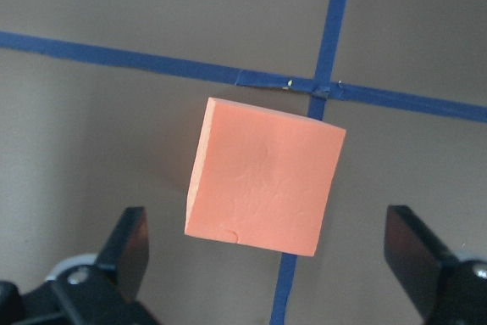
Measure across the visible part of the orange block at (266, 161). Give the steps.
Real size ≈ 6.1 cm
Opposite edges: (248, 244), (277, 111)
Apparent size = √((277 − 248)² + (244 − 111)²) = 136 px
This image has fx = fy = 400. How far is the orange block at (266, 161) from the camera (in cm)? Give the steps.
Distance = focal length × real size ÷ apparent size = 400 × 6.1 ÷ 136 = 17.9 cm
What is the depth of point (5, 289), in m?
0.094
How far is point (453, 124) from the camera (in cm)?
24.4
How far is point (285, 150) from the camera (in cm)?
17.4
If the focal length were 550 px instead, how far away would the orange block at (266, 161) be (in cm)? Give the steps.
Distance = focal length × real size ÷ apparent size = 550 × 6.1 ÷ 136 = 24.7 cm
